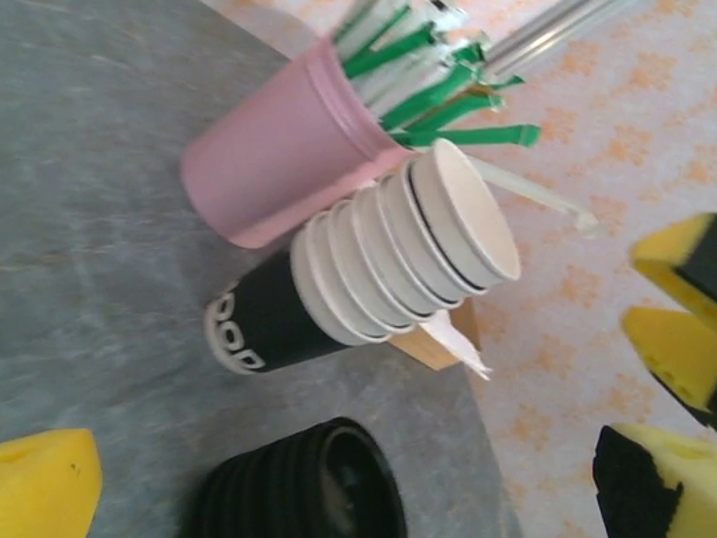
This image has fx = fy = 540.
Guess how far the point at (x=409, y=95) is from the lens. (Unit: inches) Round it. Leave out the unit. 13
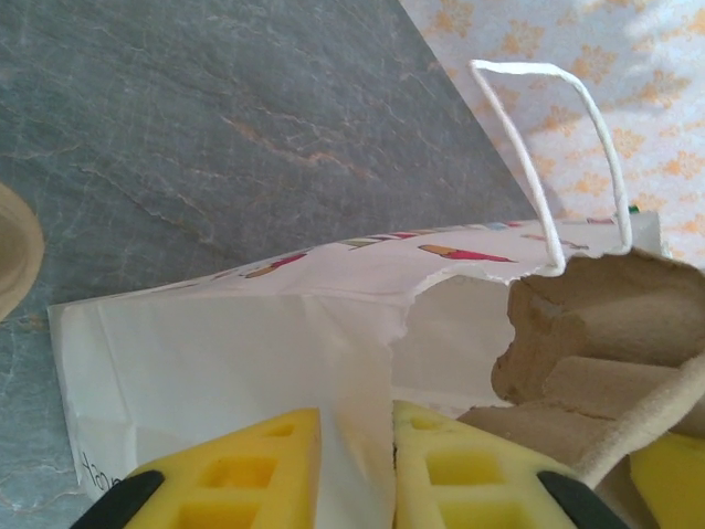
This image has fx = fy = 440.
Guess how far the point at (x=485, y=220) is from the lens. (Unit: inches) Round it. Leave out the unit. 26
